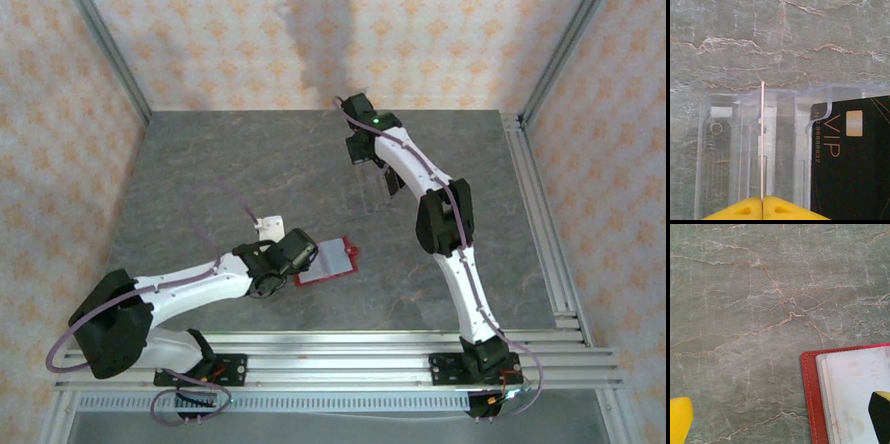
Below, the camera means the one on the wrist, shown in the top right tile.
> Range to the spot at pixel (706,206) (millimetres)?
The range from the camera to the spot at pixel (706,206) is 162 millimetres.
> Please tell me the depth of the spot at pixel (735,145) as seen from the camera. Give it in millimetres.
The spot at pixel (735,145) lies at roughly 170 millimetres from the camera.
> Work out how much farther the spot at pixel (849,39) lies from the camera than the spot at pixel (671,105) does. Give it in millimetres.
Compared with the spot at pixel (671,105), the spot at pixel (849,39) is farther from the lens by 36 millimetres.
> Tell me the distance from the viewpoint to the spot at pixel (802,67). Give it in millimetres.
The depth of the spot at pixel (802,67) is 186 millimetres.
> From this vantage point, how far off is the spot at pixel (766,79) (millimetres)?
The estimated depth of the spot at pixel (766,79) from the camera is 179 millimetres.
